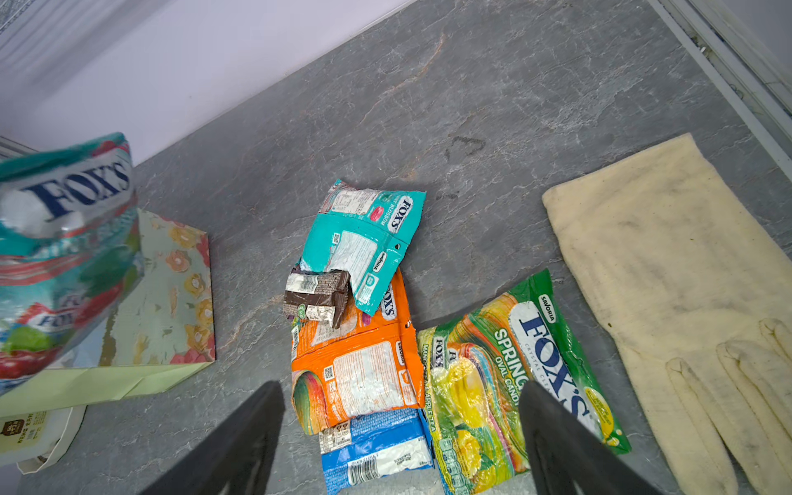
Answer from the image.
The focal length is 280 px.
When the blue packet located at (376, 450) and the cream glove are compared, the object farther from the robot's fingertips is the cream glove.
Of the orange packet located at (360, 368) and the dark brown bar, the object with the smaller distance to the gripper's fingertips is the orange packet.
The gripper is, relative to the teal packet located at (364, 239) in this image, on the right.
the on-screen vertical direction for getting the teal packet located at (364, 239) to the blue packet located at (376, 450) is down
